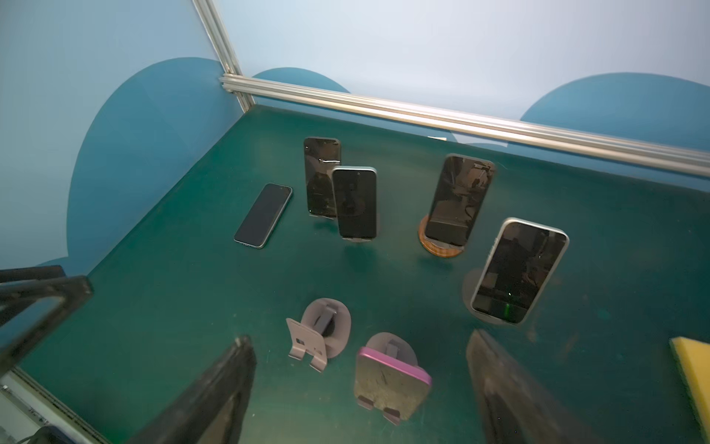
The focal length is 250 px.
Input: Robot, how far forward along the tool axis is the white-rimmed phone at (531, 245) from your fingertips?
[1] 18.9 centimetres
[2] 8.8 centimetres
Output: 1
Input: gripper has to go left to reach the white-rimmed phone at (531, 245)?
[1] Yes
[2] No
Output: 2
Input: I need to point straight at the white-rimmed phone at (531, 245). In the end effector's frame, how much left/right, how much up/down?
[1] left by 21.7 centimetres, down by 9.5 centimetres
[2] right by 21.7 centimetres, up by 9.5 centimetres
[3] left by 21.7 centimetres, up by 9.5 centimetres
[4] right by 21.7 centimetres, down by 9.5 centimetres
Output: 4
